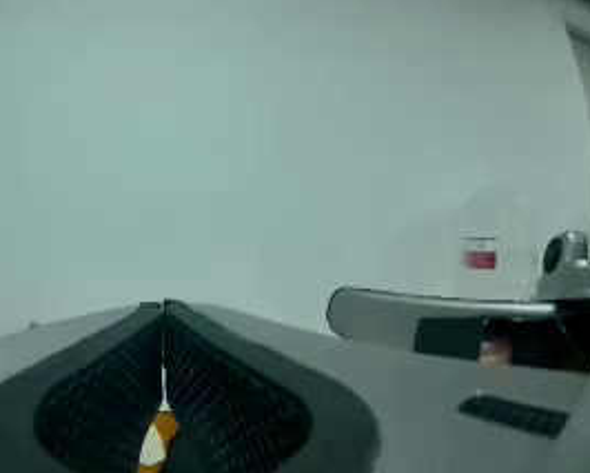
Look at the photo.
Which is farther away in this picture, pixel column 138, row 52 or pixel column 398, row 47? It would be pixel column 398, row 47.
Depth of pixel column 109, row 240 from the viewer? Close to 976 mm.
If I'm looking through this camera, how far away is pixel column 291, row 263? 1210 mm from the camera.
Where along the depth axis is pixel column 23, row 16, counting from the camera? Close to 804 mm.
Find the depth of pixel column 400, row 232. 1370 mm.
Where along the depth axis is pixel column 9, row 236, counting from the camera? I'd say 846 mm.
